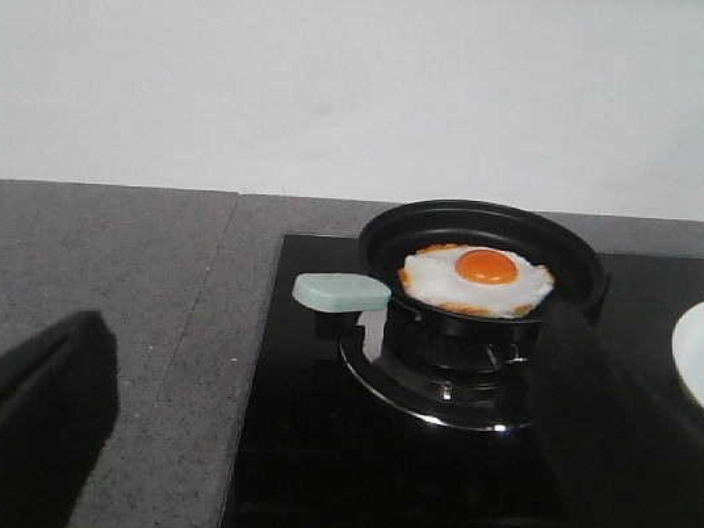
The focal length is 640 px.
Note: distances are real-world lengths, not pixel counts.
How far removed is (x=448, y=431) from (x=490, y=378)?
0.161 feet

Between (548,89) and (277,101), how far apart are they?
284 millimetres

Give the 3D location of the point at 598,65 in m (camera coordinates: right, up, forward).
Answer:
(0.252, 0.204, 0.656)

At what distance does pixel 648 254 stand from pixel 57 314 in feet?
1.819

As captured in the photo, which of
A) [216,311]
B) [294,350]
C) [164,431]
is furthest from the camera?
[216,311]

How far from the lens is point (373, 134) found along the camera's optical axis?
693 millimetres

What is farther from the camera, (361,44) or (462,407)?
(361,44)

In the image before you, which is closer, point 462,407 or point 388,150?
point 462,407

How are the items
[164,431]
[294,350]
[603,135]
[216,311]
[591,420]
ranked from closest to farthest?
[591,420]
[164,431]
[294,350]
[216,311]
[603,135]

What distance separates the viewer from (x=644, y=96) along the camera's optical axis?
0.673m

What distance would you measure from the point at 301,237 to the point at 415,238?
16.3 cm

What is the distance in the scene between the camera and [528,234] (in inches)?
19.96

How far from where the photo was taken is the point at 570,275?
0.466 metres

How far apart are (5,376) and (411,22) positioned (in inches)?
24.28

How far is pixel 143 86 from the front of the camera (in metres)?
0.662

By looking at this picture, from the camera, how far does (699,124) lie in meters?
0.689

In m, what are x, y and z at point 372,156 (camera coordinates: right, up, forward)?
(0.023, 0.119, 0.707)

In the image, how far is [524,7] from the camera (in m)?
0.624

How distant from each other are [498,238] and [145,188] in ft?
1.344

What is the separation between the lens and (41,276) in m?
0.551

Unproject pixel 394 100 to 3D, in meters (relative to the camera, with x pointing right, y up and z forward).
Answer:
(0.045, 0.173, 0.673)

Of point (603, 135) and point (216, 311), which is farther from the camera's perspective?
point (603, 135)

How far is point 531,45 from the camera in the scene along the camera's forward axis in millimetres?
644
